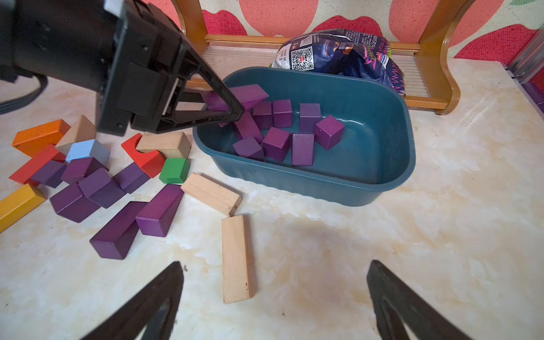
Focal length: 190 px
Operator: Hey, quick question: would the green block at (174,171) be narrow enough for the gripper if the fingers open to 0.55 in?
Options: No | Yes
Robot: No
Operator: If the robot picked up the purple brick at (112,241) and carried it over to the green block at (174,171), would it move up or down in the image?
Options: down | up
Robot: up
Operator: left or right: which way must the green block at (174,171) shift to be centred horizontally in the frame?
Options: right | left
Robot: right
